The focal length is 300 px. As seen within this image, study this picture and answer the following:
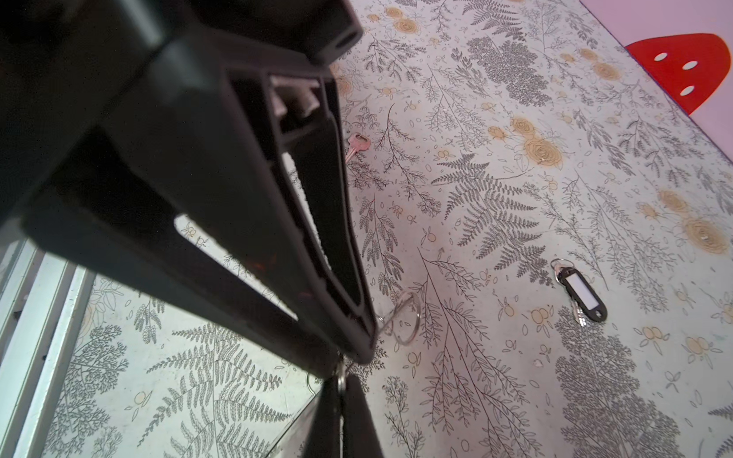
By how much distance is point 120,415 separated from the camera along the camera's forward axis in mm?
198

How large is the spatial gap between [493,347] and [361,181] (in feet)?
0.618

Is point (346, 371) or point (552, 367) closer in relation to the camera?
point (346, 371)

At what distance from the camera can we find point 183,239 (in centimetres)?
6.4

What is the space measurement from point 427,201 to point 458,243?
2.03 inches

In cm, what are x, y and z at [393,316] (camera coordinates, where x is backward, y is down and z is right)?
(-25.7, 6.9, 2.1)

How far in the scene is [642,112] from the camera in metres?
0.433

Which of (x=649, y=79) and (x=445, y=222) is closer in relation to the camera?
(x=445, y=222)

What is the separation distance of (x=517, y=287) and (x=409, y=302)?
0.337 feet

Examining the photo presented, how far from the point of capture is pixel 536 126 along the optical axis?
0.394 meters

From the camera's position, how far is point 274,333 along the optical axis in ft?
0.250

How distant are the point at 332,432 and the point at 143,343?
22.7 centimetres

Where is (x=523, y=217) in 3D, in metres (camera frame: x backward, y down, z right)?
(-0.323, -0.011, 0.161)

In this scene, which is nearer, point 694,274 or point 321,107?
point 321,107

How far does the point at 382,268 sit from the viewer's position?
276 mm

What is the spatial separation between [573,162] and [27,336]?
551 mm

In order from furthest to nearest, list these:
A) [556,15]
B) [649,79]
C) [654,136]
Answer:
1. [556,15]
2. [649,79]
3. [654,136]

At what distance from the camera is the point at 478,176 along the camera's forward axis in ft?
1.124

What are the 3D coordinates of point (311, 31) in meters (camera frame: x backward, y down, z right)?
(-0.077, -0.049, -0.015)

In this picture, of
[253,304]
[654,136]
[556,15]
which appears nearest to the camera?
[253,304]

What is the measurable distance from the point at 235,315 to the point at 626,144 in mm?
495

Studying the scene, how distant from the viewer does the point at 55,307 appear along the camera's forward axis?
0.730 feet

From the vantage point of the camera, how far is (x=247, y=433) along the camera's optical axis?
0.204 metres
